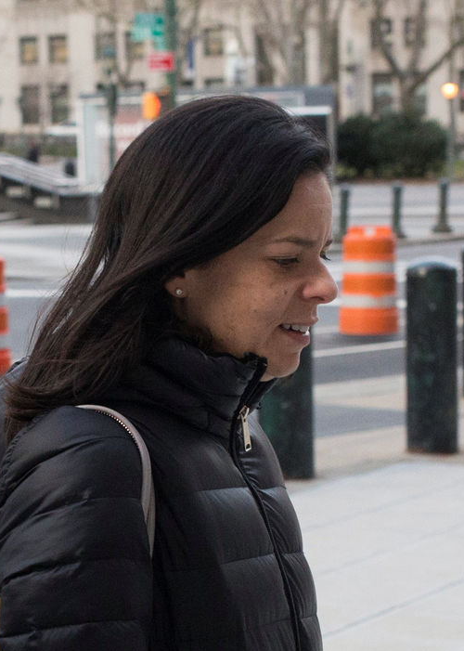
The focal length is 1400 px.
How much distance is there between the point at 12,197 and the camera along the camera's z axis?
1316 inches

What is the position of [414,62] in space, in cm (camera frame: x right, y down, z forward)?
(791, -1139, 6067)

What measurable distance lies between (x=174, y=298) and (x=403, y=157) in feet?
167

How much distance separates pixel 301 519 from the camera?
6.57 meters

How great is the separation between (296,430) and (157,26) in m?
18.9

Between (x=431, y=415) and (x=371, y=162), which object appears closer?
(x=431, y=415)

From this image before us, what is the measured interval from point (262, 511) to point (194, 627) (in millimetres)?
221

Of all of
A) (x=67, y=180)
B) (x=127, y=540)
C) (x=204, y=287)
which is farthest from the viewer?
(x=67, y=180)

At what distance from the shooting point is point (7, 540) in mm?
1564

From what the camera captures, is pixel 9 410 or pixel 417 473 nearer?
pixel 9 410

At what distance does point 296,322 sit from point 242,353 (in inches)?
3.4

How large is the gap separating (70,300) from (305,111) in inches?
1310

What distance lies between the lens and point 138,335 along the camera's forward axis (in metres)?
1.74

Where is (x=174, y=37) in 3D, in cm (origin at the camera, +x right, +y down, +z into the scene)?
(-107, -531, 2580)

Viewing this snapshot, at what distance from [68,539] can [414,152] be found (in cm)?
5105

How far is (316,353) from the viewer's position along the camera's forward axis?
1306 centimetres

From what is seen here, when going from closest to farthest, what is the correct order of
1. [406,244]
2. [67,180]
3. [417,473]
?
1. [417,473]
2. [406,244]
3. [67,180]

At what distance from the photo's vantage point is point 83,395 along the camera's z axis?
1676 millimetres

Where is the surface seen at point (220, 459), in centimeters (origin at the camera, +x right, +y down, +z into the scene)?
(-1, 17, 175)

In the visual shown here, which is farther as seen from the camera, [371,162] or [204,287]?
[371,162]

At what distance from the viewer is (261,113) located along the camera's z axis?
1.81 metres

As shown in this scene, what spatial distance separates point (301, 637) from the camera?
1.84 meters

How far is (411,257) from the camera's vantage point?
2394 centimetres
